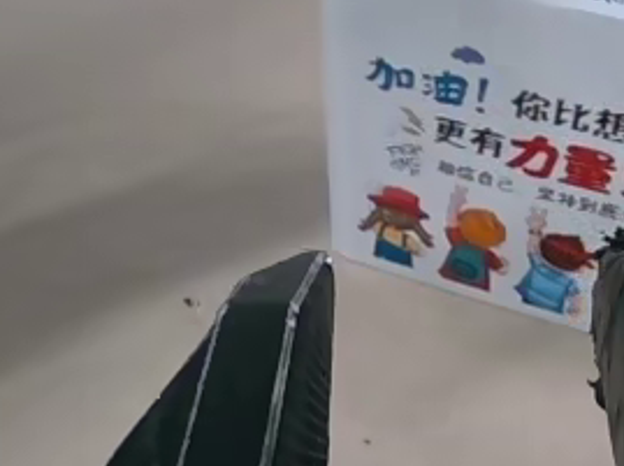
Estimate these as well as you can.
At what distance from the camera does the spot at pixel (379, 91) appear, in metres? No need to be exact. 0.34 m
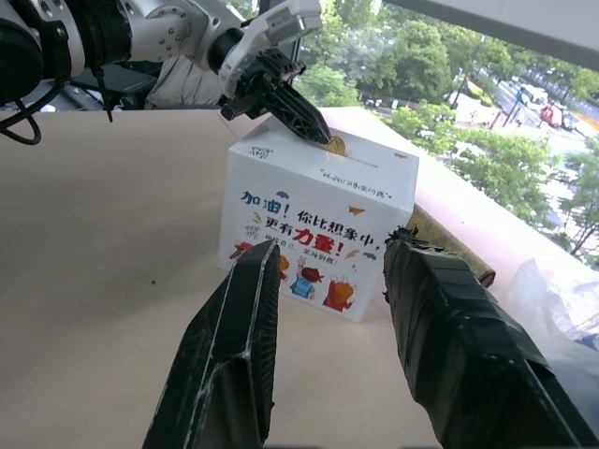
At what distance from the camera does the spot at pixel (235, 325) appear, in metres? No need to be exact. 0.06 m
